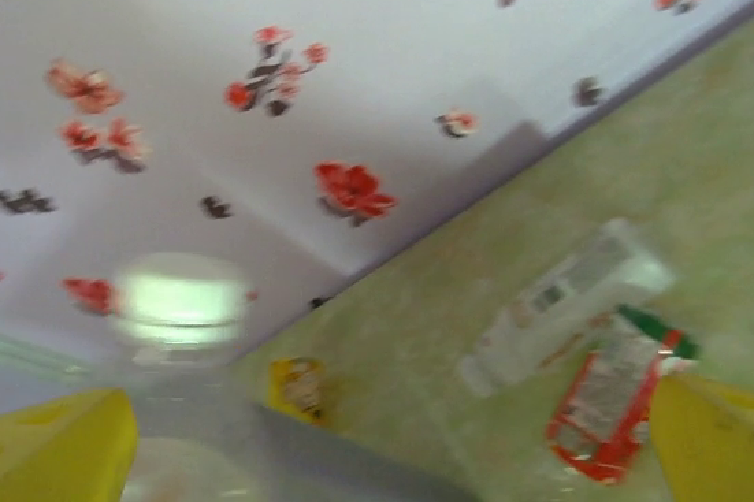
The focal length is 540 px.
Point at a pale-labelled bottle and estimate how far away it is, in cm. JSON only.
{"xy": [554, 308], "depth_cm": 43.7}
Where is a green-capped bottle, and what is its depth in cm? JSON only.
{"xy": [617, 397], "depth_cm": 37.1}
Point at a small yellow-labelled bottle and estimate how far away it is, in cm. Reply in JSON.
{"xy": [299, 386], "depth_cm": 63.8}
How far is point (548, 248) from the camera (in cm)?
55.2
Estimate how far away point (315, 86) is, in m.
0.567
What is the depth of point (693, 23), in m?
0.539
